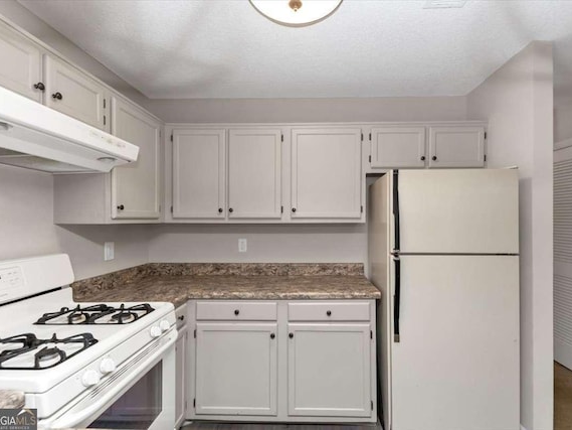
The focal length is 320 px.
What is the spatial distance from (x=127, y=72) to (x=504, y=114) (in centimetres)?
264

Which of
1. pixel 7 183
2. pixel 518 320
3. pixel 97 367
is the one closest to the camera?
pixel 97 367

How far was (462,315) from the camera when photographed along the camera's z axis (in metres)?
1.86

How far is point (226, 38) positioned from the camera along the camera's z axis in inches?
73.8

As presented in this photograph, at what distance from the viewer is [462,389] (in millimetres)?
1861

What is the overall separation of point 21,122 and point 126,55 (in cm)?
134

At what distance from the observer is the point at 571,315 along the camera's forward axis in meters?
2.76

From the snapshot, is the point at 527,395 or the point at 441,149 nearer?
the point at 527,395

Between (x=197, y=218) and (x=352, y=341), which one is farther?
(x=197, y=218)

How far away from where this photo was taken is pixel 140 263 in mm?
2629

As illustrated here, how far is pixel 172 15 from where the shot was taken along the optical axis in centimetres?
168

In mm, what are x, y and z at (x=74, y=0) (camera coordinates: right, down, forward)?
(-1029, -1046, 1585)

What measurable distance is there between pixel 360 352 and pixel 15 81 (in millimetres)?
2228

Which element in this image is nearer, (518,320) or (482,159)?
(518,320)

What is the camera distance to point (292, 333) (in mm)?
2056

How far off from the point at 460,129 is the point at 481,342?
149cm

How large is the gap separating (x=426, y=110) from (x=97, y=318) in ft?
9.02

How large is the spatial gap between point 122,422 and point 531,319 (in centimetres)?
219

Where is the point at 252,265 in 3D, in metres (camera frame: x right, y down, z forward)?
(-0.28, 0.42, 2.69)

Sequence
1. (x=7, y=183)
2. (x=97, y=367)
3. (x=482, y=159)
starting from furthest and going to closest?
(x=482, y=159) > (x=7, y=183) > (x=97, y=367)

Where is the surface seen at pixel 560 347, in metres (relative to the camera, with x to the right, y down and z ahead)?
(2.54, 1.23, 2.88)

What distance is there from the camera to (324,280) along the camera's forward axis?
8.06ft

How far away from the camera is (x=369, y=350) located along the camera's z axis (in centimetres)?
204
